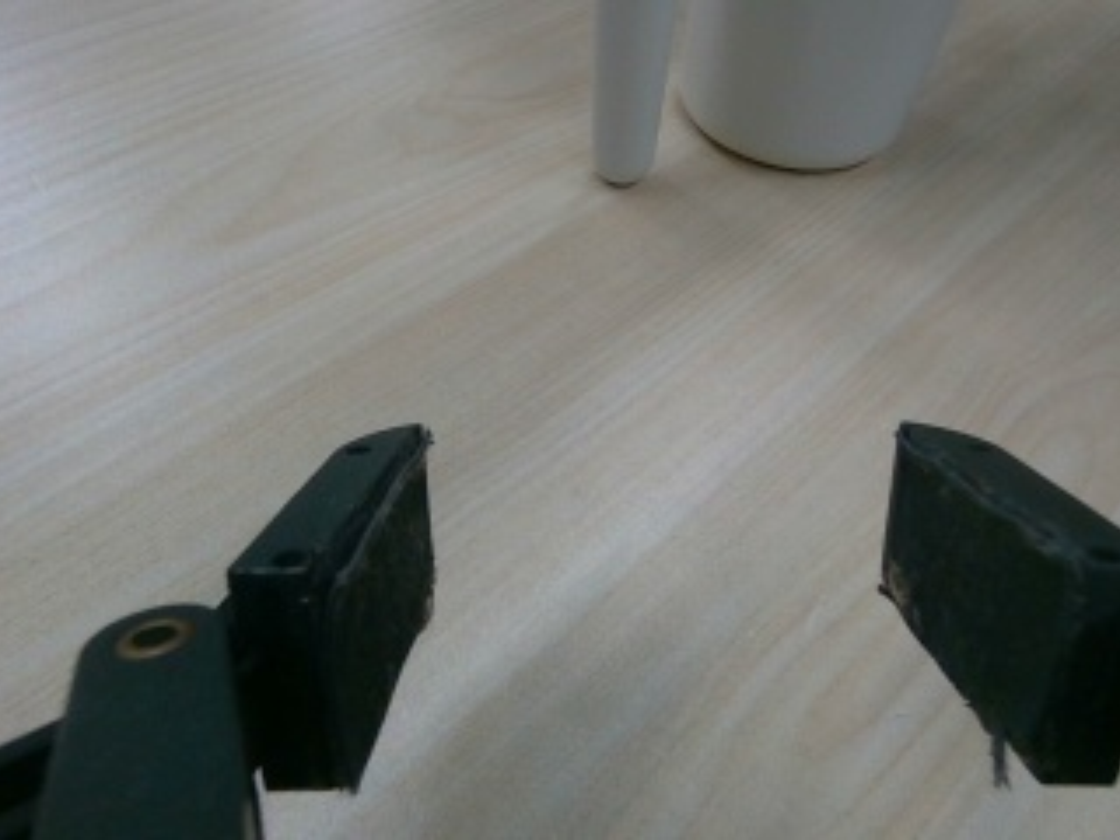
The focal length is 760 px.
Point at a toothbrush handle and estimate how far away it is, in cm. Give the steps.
Pixel: (642, 99)
Opposite edges: (592, 90), (662, 93)
Span in pixels = sqrt((662 - 592)**2 + (93 - 90)**2) = 70 px
Real span ~ 1.8 cm
Distance from the camera = focal length * real span / span in pixels = 760 * 1.8 / 70 = 19.5 cm
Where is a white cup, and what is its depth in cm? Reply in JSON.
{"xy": [806, 68], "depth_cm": 19.6}
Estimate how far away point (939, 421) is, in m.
0.17
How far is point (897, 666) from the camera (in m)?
0.14
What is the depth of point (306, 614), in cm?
6.7
